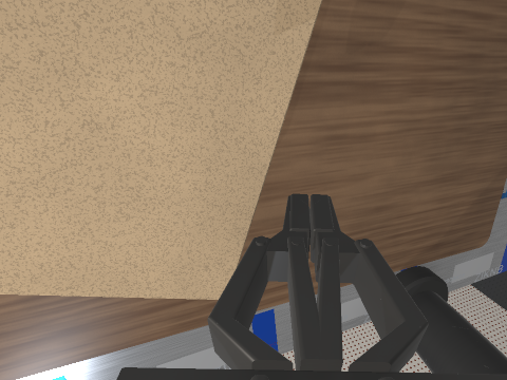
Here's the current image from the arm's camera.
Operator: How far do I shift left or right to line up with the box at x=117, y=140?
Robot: 3.2 inches to the left
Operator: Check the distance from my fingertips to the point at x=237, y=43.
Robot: about 3.5 inches
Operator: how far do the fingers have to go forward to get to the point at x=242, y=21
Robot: about 0.4 inches
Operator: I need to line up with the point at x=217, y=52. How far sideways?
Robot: 1.6 inches to the left
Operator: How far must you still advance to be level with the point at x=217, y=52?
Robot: about 0.2 inches
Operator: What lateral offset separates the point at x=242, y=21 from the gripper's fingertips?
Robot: 1.2 inches to the left
